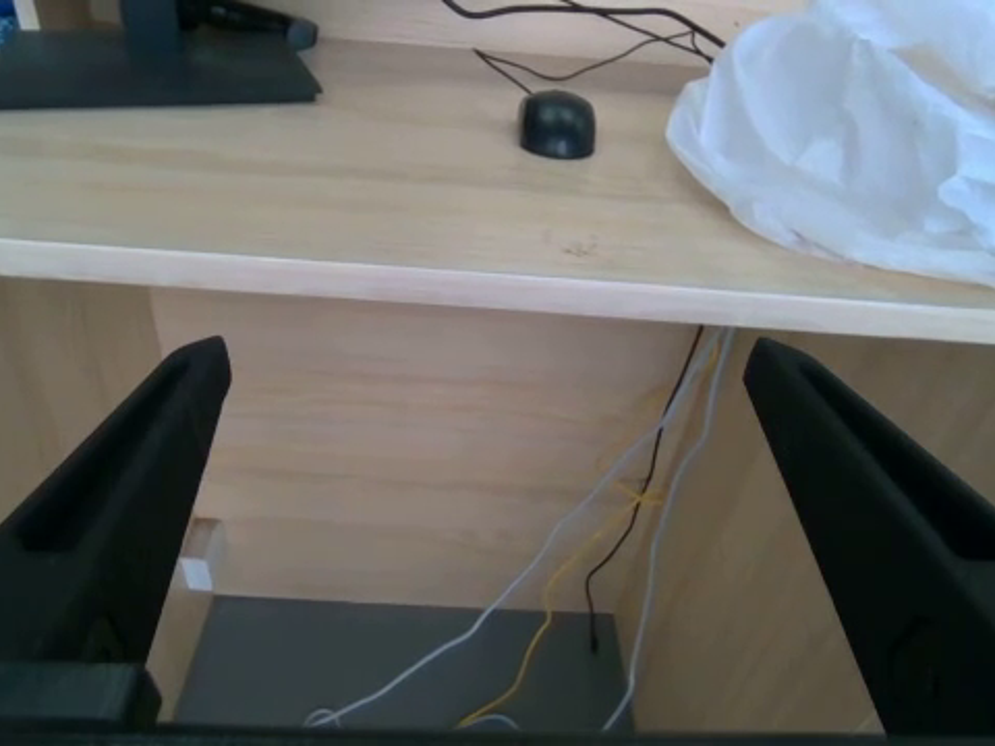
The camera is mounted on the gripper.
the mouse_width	5 cm
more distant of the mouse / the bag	the mouse
